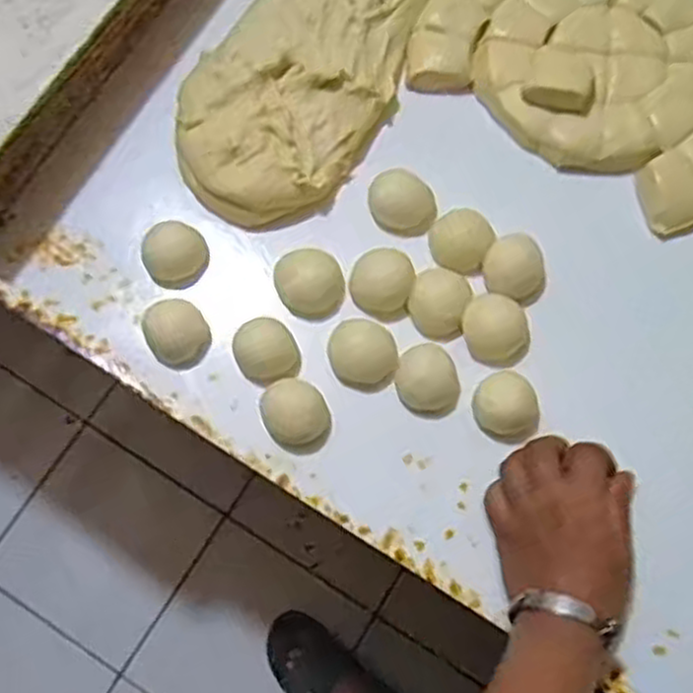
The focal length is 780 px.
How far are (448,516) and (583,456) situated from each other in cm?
10.6

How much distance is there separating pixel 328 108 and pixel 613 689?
48.1 cm

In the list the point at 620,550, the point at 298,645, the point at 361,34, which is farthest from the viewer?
the point at 298,645

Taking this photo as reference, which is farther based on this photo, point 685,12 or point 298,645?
point 298,645

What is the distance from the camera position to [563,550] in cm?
51.1

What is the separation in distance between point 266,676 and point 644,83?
107.0cm

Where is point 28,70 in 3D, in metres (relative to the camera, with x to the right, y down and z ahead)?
(-0.235, -0.204, 0.585)

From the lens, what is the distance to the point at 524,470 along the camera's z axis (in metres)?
0.54

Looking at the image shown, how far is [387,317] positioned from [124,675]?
0.99 m

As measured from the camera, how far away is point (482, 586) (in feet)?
1.79

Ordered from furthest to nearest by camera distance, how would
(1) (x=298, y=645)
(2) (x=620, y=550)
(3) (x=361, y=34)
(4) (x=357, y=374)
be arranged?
(1) (x=298, y=645), (3) (x=361, y=34), (4) (x=357, y=374), (2) (x=620, y=550)

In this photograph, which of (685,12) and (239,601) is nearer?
(685,12)

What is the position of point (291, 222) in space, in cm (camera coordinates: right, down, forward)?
(-4.4, -9.9, 62.3)

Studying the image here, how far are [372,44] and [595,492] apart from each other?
1.310ft

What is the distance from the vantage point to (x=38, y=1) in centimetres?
59.9

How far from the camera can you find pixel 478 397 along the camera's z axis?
567 millimetres

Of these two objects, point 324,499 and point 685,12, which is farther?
point 685,12

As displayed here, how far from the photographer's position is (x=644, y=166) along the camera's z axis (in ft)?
2.05

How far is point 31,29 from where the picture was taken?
0.59m

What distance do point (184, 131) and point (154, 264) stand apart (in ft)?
0.35

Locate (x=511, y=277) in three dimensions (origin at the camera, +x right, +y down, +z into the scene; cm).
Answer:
(12.6, -5.3, 59.4)

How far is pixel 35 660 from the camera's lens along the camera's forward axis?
1.32 metres

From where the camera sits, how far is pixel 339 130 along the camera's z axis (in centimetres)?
62.5
